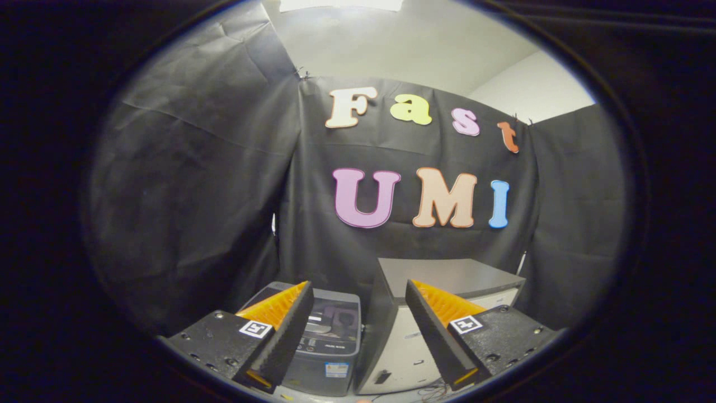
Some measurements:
[request] How far does the camera sit from the small grey washing machine seen at (327, 341)? [cm]
[reply] Approximately 36.7 centimetres.
[request] which one closer to camera, pixel (345, 309) or the taller grey cabinet seen at (441, 279)?
[reply] The taller grey cabinet seen at (441, 279).
[request] How far off is the small grey washing machine seen at (327, 341) from the taller grey cabinet seen at (441, 279)? [cm]
[reply] Approximately 36.4 centimetres.
[request] Pixel (372, 200) to pixel (345, 309), how far? [cm]
[reply] Approximately 53.1 centimetres.
[request] Estimate how far from the lens pixel (418, 200) is. [cm]
[reply] Approximately 79.4 centimetres.
